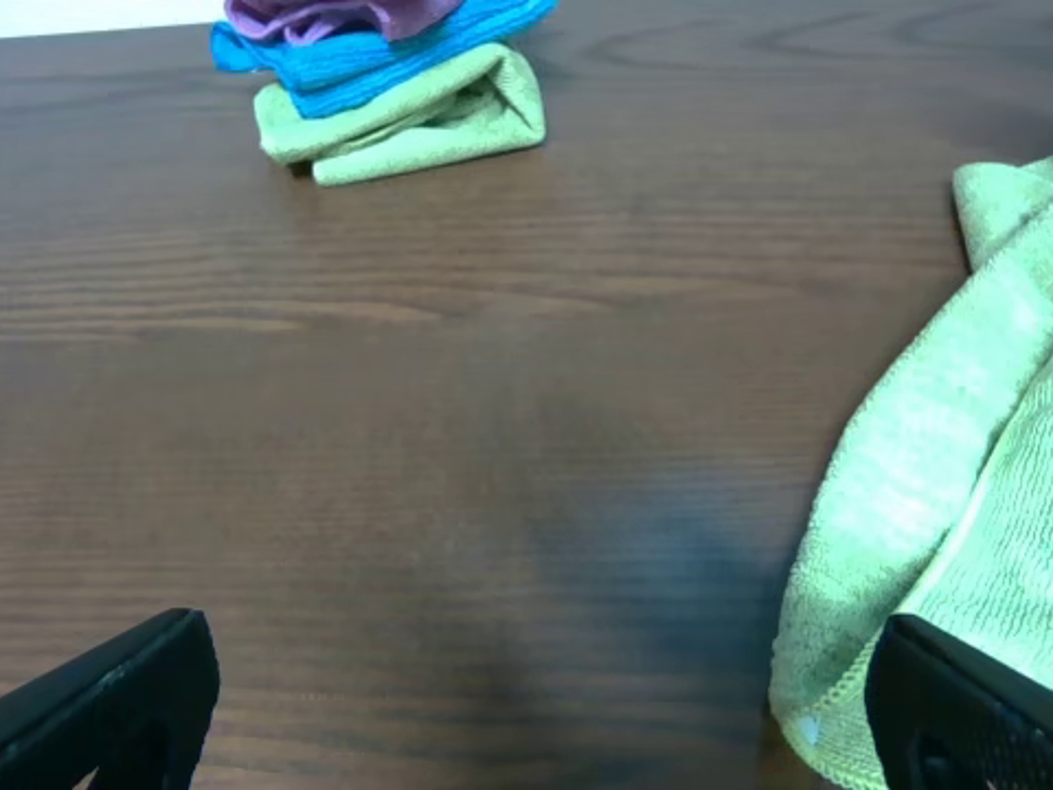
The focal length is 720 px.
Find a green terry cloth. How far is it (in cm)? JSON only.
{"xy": [463, 113], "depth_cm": 39.2}
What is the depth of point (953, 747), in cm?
7.7
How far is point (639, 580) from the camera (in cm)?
23.1
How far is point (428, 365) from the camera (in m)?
0.30
